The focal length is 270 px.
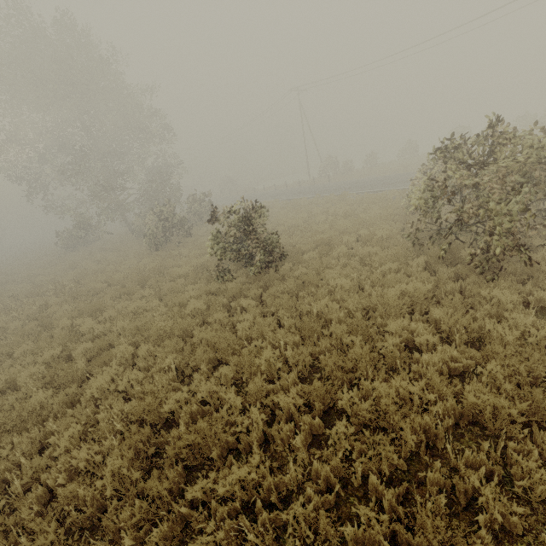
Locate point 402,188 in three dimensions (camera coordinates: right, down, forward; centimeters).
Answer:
(900, -585, 1900)

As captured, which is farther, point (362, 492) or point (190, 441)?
point (190, 441)

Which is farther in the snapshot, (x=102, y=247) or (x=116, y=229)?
(x=116, y=229)

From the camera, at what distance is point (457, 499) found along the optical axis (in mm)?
3139

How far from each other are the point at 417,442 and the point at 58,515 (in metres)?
5.28

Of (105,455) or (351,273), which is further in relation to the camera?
(351,273)

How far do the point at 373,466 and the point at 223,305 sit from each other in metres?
6.17

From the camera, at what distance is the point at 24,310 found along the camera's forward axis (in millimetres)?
11688

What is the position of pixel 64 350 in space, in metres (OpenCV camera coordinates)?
(-6.30, 2.33, 8.24)

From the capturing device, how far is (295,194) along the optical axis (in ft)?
95.2

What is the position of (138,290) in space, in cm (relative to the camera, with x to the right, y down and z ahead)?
(-587, 76, 1192)

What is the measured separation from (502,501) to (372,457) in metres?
1.27

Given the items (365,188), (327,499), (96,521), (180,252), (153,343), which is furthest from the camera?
(365,188)

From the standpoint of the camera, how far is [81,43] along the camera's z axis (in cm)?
2100

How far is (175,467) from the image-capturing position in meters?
3.86

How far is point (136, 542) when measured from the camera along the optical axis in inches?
135

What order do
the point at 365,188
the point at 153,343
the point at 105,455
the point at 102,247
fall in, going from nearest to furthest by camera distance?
the point at 105,455
the point at 153,343
the point at 365,188
the point at 102,247

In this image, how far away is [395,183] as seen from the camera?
2069 centimetres

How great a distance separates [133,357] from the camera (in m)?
7.41

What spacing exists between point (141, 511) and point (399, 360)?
15.1 ft

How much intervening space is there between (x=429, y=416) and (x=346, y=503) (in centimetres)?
157
